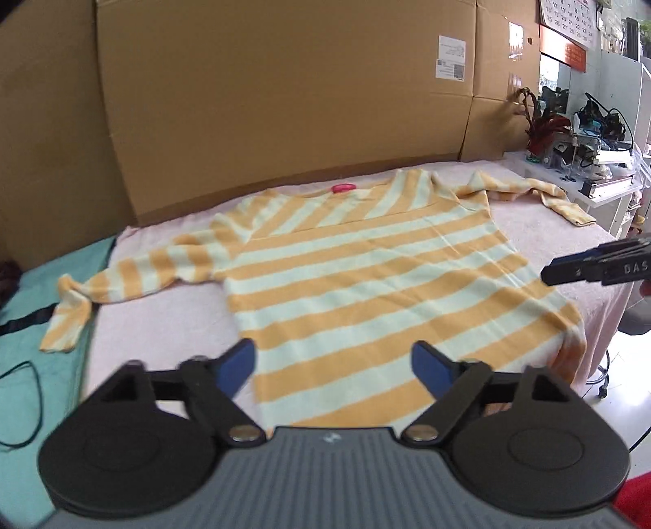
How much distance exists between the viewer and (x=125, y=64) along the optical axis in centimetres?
26.2

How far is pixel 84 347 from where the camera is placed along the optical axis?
18.2cm

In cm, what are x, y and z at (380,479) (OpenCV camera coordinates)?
(0.9, 3.9, 4.7)

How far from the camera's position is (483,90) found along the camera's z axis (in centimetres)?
50.4

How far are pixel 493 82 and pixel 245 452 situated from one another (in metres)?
0.72

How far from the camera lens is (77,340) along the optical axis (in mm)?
188

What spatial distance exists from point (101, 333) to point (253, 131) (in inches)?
14.18

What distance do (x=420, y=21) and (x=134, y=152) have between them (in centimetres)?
50.3

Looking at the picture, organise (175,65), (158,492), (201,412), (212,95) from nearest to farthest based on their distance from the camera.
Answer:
(158,492) → (201,412) → (175,65) → (212,95)

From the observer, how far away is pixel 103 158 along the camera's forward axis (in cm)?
37.3

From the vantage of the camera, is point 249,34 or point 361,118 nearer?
point 249,34

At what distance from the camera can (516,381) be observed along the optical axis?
81mm

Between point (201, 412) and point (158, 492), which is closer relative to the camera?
point (158, 492)

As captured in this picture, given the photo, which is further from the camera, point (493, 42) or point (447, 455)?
point (493, 42)

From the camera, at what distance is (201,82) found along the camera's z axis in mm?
338

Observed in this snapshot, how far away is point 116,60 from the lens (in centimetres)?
25.1

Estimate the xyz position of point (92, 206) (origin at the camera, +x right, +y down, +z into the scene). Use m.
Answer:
(-0.429, -0.115, 0.403)

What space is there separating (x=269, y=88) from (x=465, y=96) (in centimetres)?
38.8

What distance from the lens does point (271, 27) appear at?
313 mm

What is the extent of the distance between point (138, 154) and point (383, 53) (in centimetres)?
41.8

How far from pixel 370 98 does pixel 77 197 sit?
547 millimetres

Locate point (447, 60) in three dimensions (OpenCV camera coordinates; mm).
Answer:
(208, -388, 430)

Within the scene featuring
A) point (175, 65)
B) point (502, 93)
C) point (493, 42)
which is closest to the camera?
point (175, 65)
